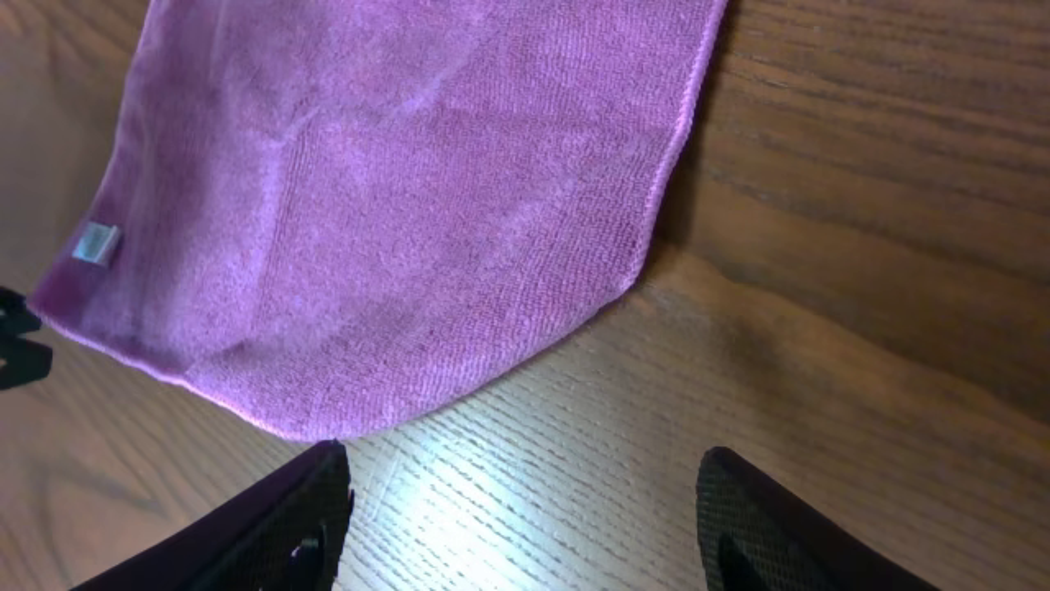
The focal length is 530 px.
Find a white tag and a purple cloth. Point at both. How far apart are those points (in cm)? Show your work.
White tag: at (100, 237), depth ≈ 27.9 cm
Purple cloth: at (391, 163), depth ≈ 21.7 cm
Difference across the image ≈ 17.1 cm
Depth difference = 27.9 − 21.7 = 6.2 cm
Straight-line distance = √(difference across the image² + depth difference²) = √(17.1² + 6.2²) = 18.2 cm
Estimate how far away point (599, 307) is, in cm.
17.6
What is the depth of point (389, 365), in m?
0.20
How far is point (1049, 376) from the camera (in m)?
0.13
